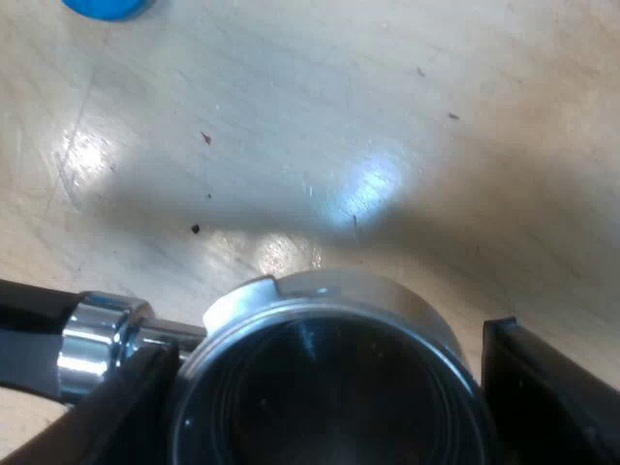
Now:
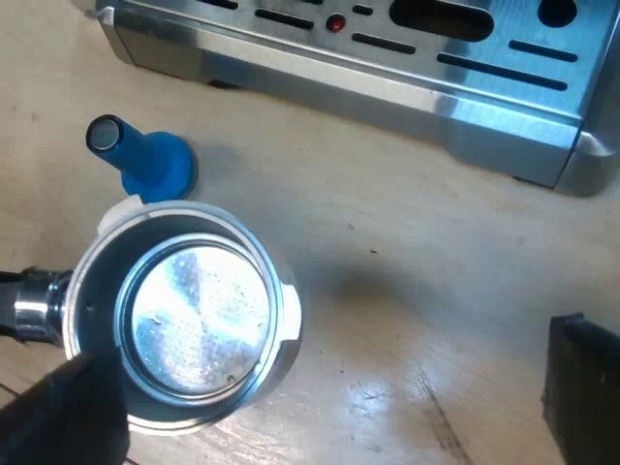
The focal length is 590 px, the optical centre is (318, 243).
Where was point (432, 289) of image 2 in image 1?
[543, 180]
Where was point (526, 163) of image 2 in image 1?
out of view
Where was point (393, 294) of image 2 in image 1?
[480, 184]
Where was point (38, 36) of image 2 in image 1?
out of view
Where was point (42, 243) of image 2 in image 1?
out of view
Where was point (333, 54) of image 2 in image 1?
out of view
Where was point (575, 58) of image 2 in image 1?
out of view
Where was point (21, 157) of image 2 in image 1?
out of view
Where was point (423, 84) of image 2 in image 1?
out of view
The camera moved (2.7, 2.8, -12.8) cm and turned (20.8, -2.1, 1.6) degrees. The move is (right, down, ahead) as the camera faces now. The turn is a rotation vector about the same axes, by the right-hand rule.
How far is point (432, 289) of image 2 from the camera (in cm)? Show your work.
Match in image 1: (543, 180)
Lens distortion: small
Without the rotation = (543, 180) rotated by (-20.8, 2.1, -1.6) degrees = (576, 392)
Shift in x = 576 - 432 = 144 px
Pixels from centre = 576 - 318 = 258 px
Depth = (focal length · move right - pixels from centre · move ahead) / shift = (590 · 2.7 - 258 · (-12.8)) / 144 = (1593 - (-3302.4)) / 144 = 4895.4 / 144 = 34.0 cm
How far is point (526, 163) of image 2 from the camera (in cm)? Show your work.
Match in image 1: out of view, so can't triangulate
Depth by eye ≈ 31.8 cm
